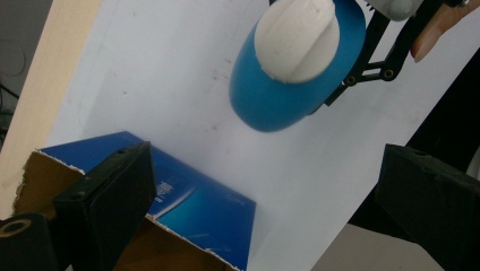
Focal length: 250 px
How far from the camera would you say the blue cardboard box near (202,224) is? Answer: 0.279 m
